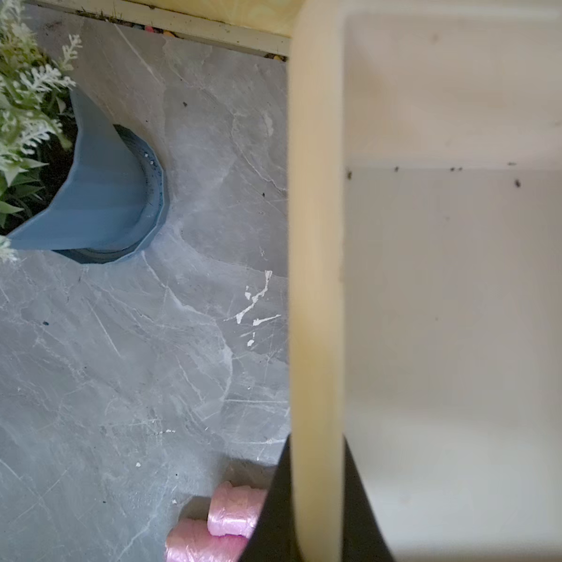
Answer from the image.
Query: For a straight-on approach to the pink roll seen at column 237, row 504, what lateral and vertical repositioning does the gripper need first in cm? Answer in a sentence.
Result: You point straight at the pink roll seen at column 237, row 504 after moving 6.6 centimetres left and 21.7 centimetres down.
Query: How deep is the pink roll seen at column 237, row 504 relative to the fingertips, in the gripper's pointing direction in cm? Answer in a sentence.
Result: The pink roll seen at column 237, row 504 lies ahead of the gripper tips, along the gripper axis, by 10.4 centimetres.
